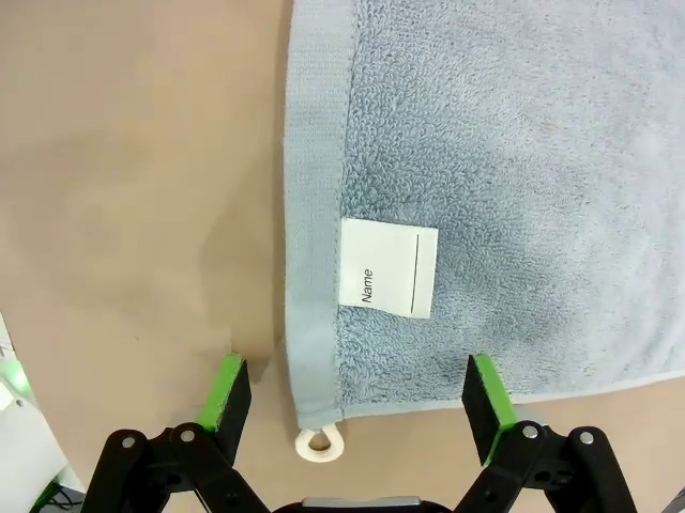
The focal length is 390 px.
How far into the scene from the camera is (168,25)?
0.098 meters

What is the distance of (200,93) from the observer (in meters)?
0.108

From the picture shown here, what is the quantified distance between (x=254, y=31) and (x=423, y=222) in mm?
83

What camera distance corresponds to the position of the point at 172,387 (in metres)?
0.152

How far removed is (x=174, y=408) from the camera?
156 millimetres

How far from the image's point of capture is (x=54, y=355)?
0.475 ft

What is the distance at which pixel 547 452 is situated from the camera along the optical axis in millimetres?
91

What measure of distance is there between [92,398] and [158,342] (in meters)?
0.061

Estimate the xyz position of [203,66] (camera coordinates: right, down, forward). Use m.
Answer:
(-0.043, -0.061, 0.105)

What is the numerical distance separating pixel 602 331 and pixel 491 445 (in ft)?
0.301

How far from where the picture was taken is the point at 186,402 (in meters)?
0.155

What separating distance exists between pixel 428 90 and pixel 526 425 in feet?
0.344

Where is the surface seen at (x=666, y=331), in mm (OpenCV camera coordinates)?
(175, 37, 156)

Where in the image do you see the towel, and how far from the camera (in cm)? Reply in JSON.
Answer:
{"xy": [503, 160], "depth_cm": 12.0}

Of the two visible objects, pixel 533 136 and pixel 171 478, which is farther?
pixel 533 136

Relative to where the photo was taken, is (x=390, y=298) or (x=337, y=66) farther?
(x=390, y=298)

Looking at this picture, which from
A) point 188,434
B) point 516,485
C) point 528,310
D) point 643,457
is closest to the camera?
point 516,485

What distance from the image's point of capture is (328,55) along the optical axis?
0.346 ft
